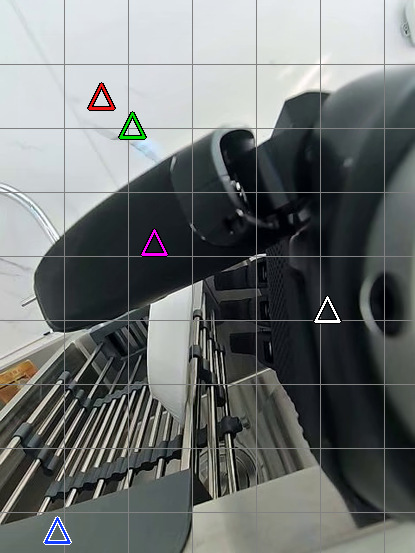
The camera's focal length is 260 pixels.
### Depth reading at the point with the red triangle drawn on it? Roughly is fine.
About 46 centimetres.

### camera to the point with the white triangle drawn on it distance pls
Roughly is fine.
About 5 centimetres.

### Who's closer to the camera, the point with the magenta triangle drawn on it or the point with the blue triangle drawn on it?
The point with the magenta triangle drawn on it.

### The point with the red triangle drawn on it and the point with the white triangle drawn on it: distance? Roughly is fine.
About 56 centimetres.

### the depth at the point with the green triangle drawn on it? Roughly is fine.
About 47 centimetres.

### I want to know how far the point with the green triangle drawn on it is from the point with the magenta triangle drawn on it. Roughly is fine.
About 49 centimetres.

